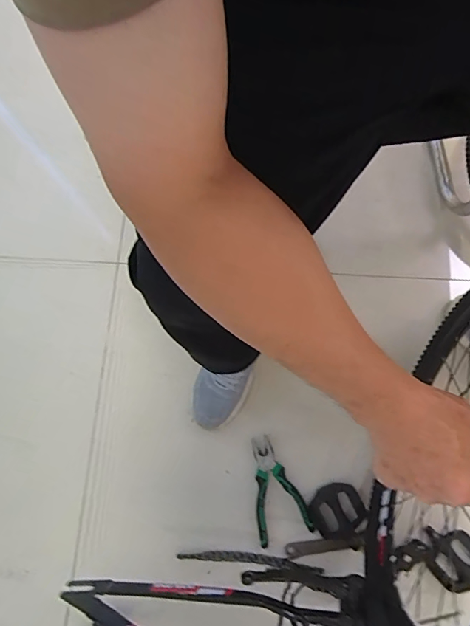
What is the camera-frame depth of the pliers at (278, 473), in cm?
76.1
